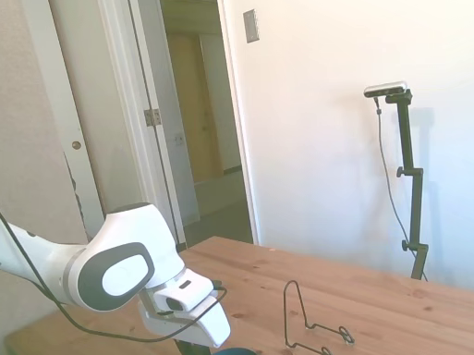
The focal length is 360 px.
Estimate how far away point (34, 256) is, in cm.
53.7
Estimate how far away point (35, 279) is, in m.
0.544
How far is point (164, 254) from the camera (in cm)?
58.2
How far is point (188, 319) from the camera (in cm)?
60.2
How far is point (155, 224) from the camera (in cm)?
57.6
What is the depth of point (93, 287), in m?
0.488
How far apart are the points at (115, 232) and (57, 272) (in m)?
0.103
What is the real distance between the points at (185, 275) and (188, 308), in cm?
6.6
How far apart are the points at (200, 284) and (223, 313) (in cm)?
6.1
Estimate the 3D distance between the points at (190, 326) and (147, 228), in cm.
18.0
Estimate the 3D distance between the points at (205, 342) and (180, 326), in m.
0.056
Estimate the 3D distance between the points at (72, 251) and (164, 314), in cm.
17.7
